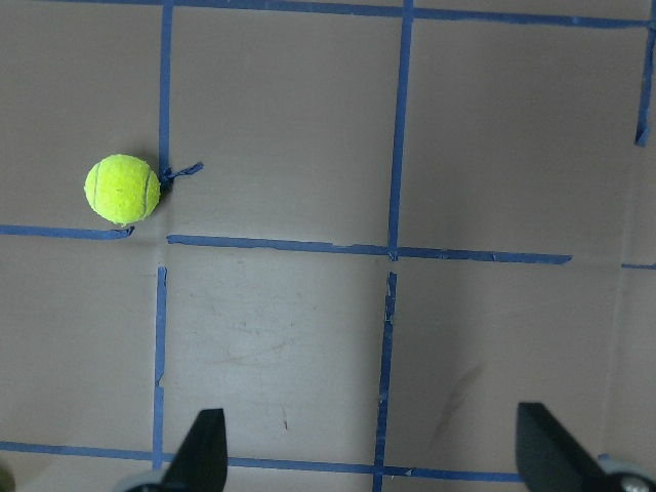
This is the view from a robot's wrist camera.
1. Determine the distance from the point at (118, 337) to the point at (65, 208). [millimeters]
147 mm
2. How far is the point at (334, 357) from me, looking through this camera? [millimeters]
504 mm
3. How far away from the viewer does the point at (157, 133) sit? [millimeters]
485 mm
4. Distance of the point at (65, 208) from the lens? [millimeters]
494 mm
